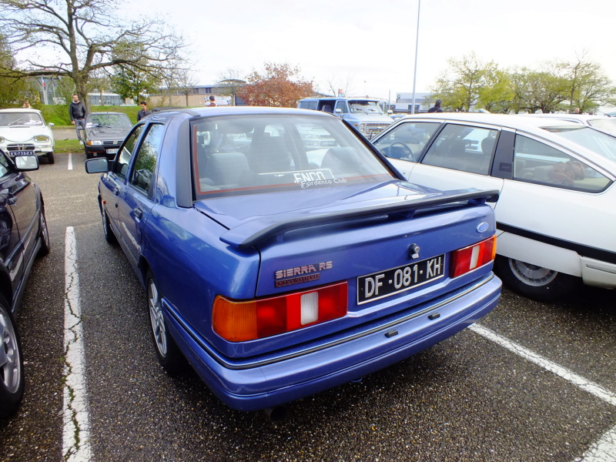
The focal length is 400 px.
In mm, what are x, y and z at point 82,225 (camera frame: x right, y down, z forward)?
(-3326, -74, 5816)

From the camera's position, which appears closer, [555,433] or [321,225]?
[321,225]

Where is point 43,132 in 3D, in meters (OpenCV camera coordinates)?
(-8.22, -3.05, 12.29)

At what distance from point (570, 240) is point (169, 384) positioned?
9.89ft

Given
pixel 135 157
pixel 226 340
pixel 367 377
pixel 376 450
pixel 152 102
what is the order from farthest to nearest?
pixel 152 102
pixel 135 157
pixel 367 377
pixel 376 450
pixel 226 340

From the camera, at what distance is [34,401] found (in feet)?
7.43

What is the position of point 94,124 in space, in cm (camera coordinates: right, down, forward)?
(-680, -339, 1257)

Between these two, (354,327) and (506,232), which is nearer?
(354,327)

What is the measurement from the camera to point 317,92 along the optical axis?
4272cm

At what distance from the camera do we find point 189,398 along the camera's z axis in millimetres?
2268

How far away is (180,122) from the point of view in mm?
2479

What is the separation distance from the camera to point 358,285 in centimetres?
176

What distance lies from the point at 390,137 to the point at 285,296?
3817 millimetres

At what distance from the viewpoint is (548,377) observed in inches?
97.1

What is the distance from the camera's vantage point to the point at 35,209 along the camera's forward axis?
4.11m

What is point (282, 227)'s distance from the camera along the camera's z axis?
1.49 m

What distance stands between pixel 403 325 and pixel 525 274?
2.18m

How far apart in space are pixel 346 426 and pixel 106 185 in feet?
10.6

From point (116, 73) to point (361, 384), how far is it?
65.7 feet

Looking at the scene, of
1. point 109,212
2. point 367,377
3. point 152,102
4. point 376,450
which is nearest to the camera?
point 376,450

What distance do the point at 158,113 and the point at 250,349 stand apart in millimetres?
2122

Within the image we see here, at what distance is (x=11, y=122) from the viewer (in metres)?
12.2

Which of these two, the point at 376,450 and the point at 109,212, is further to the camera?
the point at 109,212
